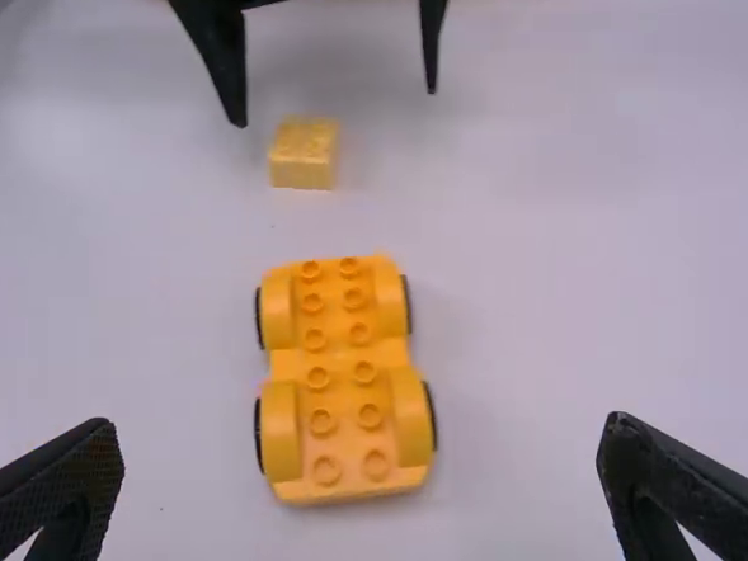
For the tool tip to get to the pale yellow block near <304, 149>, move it 3 centimeters to the left, 1 centimeter up and 19 centimeters forward.
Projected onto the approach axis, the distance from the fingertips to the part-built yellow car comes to 6 centimeters.
